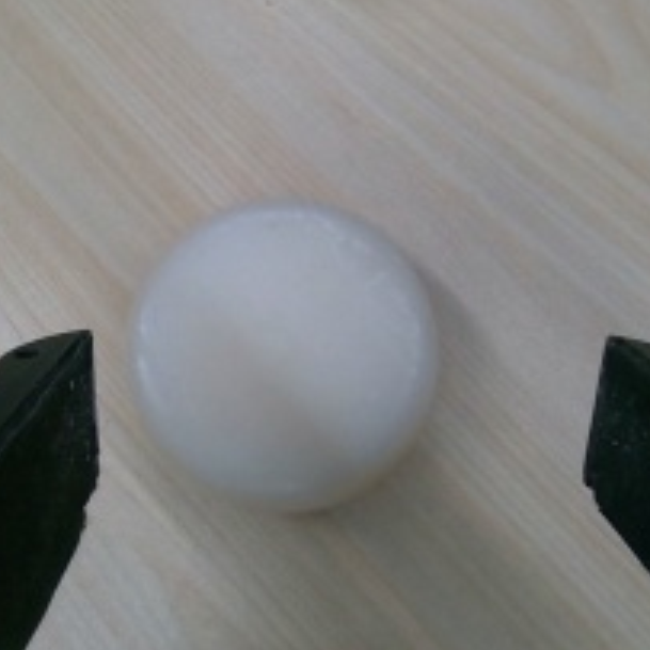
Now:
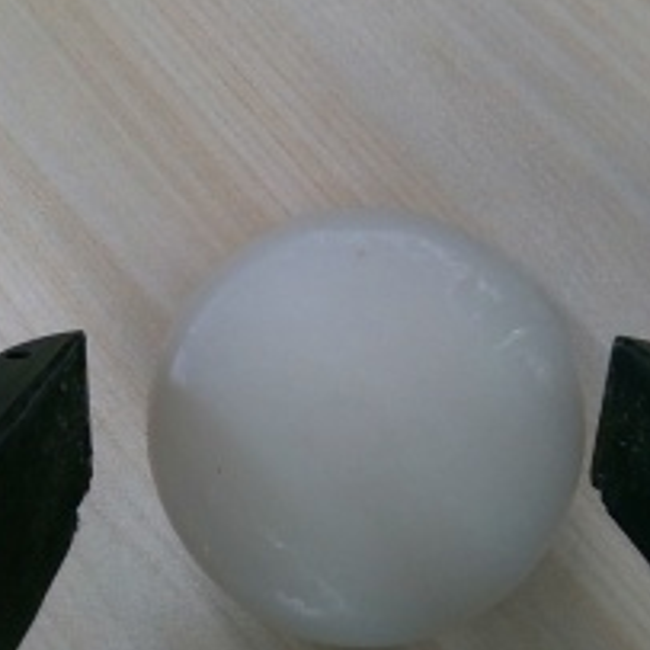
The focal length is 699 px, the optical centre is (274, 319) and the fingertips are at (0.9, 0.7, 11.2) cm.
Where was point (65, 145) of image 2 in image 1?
[61, 178]
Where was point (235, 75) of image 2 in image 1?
[189, 124]
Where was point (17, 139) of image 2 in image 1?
[24, 174]
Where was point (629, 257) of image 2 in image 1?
[486, 245]
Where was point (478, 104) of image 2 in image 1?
[369, 138]
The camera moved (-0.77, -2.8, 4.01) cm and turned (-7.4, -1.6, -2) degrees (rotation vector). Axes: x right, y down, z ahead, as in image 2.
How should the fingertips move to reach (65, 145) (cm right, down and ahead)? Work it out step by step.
Match in image 1: (61, 178)
Lens distortion: small
With the camera's turn undone = (61, 178) rotated by (7.4, 1.6, 2) degrees = (82, 75)
Parallax in y = 75 − 145 = -70 px
Pixels from centre = 75 − 319 = -244 px
Depth = (focal length × move down − pixels from centre × move ahead) ÷ parallax = (699 × (-2.8) − (-244) × 4.01) ÷ (-70) = (-1957.2 − (-978.44)) ÷ (-70) = -978.76 ÷ (-70) = 14.0 cm
Right of the camera = (x − centre x) × depth ÷ focal length = (65 − 274) × 14.0 ÷ 699 = -4.2 cm
Down from the camera = (y − centre y) × depth ÷ focal length = (145 − 319) × 14.0 ÷ 699 = -3.5 cm
Offset = (right, down, depth) − fingertips = (-4.2, -3.5, 14.0) − (0.9, 0.7, 11.2) = (-5.1, -4.2, 2.8) cm
If I closed now, would that point be between the fingertips? no
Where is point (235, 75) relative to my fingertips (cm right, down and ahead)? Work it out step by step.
Match in image 1: (189, 124)
Lens distortion: small
With the camera's turn undone = (189, 124) rotated by (7.4, 1.6, 2) degrees = (214, 21)
Parallax in y = 21 − 75 = -54 px
Pixels from centre = 21 − 319 = -298 px
Depth = (focal length × move down − pixels from centre × move ahead) ÷ parallax = (699 × (-2.8) − (-298) × 4.01) ÷ (-54) = (-1957.2 − (-1194.98)) ÷ (-54) = -762.22 ÷ (-54) = 14.1 cm
Right of the camera = (x − centre x) × depth ÷ focal length = (235 − 274) × 14.1 ÷ 699 = -0.8 cm
Down from the camera = (y − centre y) × depth ÷ focal length = (75 − 319) × 14.1 ÷ 699 = -4.9 cm
Offset = (right, down, depth) − fingertips = (-0.8, -4.9, 14.1) − (0.9, 0.7, 11.2) = (-1.7, -5.6, 2.9) cm
If I closed now, would that point be between the fingertips? no
